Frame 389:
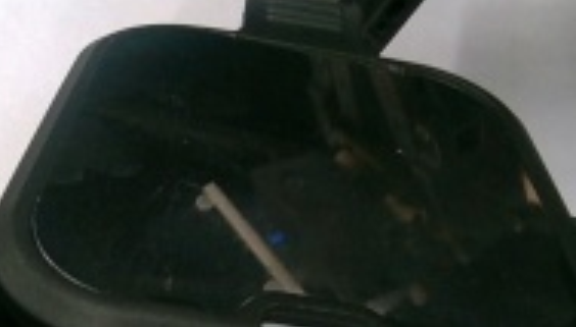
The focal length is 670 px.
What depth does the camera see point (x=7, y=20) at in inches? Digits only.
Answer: 9
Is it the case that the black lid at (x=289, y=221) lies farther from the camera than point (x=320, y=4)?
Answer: No
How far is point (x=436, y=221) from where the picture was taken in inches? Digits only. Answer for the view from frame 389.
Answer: 3
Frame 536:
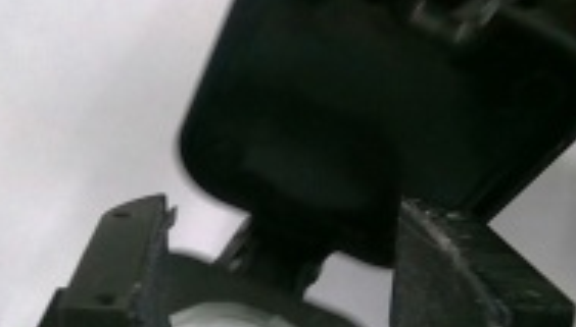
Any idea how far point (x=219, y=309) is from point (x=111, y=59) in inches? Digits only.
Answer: 7
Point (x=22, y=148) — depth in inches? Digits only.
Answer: 10
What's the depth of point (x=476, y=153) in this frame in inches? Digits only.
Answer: 6
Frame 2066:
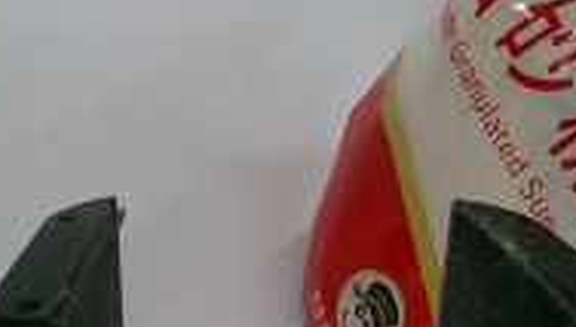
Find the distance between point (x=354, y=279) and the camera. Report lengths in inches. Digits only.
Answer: 7
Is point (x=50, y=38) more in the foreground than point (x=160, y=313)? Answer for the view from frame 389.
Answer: No
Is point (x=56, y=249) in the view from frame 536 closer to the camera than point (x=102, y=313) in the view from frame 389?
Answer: No
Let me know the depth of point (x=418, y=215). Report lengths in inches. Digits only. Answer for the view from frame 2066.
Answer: 6
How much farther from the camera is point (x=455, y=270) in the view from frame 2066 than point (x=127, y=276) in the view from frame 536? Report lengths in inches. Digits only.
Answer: 1
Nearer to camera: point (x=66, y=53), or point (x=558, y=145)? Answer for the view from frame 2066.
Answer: point (x=558, y=145)
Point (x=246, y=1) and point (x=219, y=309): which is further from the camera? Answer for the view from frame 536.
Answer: point (x=219, y=309)
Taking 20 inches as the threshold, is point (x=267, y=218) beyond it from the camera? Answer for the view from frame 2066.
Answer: No
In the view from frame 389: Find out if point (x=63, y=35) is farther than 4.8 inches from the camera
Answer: Yes
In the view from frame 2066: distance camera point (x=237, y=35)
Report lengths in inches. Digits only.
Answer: 11
